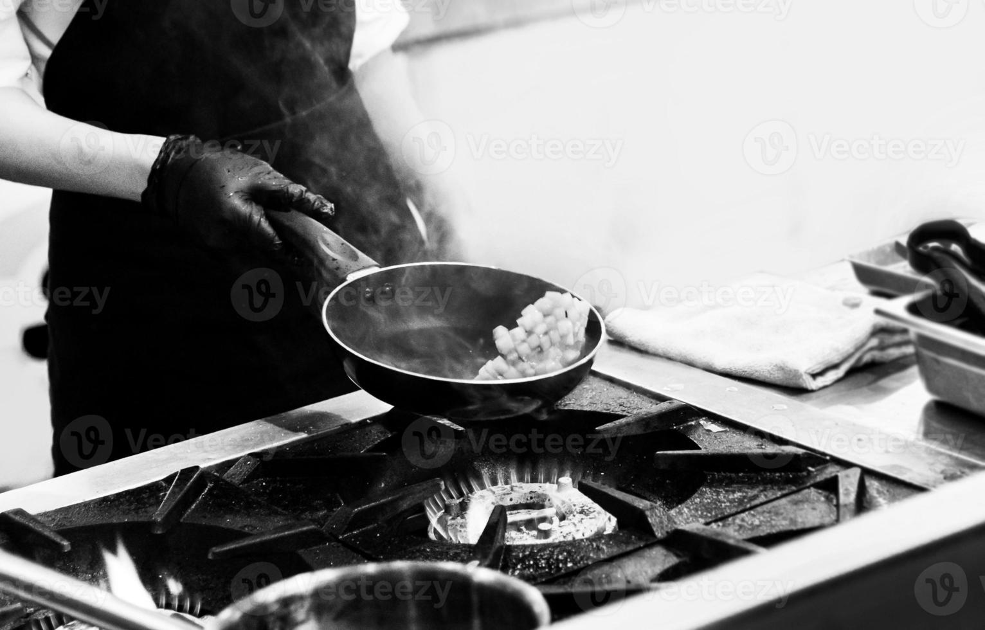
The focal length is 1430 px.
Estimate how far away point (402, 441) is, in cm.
116.8
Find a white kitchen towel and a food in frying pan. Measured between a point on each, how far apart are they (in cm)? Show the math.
White kitchen towel: pixel (766, 330), depth ≈ 135.7 cm
Food in frying pan: pixel (540, 339), depth ≈ 112.8 cm
Difference across the image ≈ 22.2 cm
Depth difference = 135.7 − 112.8 = 22.9 cm
Straight-line distance = √(difference across the image² + depth difference²) = √(22.2² + 22.9²) = 31.9 cm
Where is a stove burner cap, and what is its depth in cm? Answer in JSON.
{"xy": [522, 514], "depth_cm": 110.9}
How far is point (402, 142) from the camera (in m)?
1.715
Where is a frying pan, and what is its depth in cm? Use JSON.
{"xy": [429, 326], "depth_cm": 123.6}
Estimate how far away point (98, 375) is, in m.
1.508
